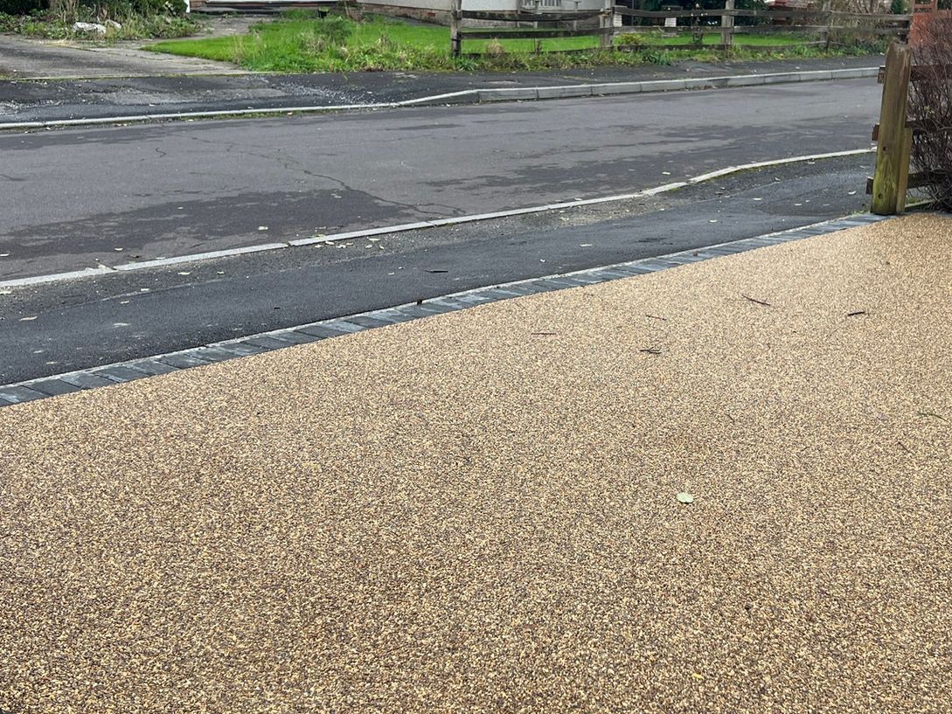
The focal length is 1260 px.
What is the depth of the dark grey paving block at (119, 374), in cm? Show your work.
Edges: (92, 386), (147, 376)
Real size: about 26.2 cm
Size in the image = sqrt((147 - 92)^2 + (386 - 376)^2) = 56 px
Distance from the camera = focal length * real size / size in the image = 1260 * 26.2 / 56 = 589.5 cm
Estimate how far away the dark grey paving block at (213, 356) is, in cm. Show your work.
Edges: (173, 361), (245, 347)
Real size: about 36.5 cm
Size in the image = sqrt((245 - 173)^2 + (361 - 347)^2) = 73 px
Distance from the camera = focal length * real size / size in the image = 1260 * 36.5 / 73 = 630.0 cm
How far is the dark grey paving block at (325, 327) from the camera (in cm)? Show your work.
Edges: (294, 331), (357, 319)
Real size: about 33.9 cm
Size in the image = sqrt((357 - 294)^2 + (331 - 319)^2) = 64 px
Distance from the camera = focal length * real size / size in the image = 1260 * 33.9 / 64 = 667.4 cm
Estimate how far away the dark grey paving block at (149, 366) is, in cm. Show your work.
Edges: (116, 366), (168, 358)
Real size: about 25.0 cm
Size in the image = sqrt((168 - 116)^2 + (366 - 358)^2) = 53 px
Distance from the camera = focal length * real size / size in the image = 1260 * 25.0 / 53 = 594.3 cm
